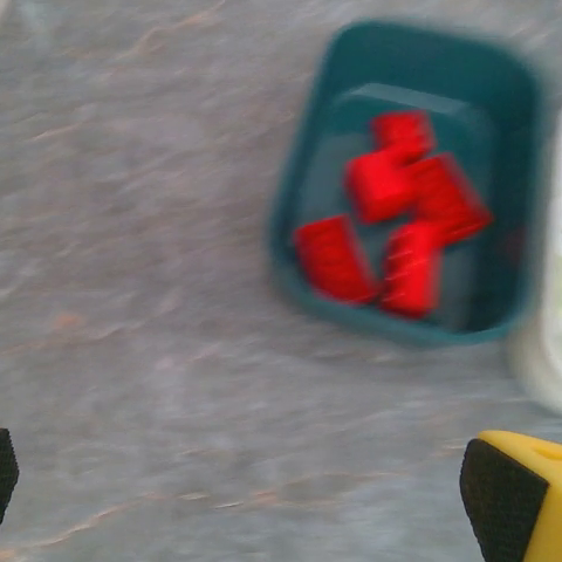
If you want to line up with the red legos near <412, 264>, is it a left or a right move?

Right.

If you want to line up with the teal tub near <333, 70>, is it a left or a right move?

Right.

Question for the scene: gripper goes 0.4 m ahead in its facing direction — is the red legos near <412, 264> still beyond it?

Nope.

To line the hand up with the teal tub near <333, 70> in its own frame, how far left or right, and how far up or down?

Right: 0.073 m / up: 0.065 m.

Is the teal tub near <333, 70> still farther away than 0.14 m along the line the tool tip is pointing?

Yep.

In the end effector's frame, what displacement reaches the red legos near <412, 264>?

Right: 0.116 m / down: 0.051 m / forward: 0.214 m.

